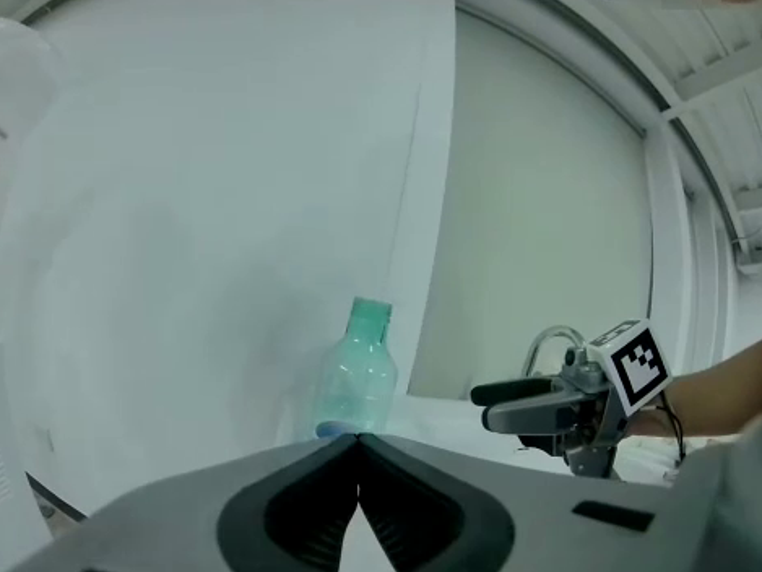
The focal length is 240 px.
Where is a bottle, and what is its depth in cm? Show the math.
Location: (359, 374)
Edges: (322, 362), (396, 381)
Apparent span = sqrt((396 - 322)^2 + (381 - 362)^2) = 76 px
Physical span: about 12.3 cm
Depth = focal length * physical span / apparent span = 240 * 12.3 / 76 = 38.8 cm
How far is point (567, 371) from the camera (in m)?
0.21
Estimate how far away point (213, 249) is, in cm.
46.5
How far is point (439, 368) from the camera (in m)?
0.67
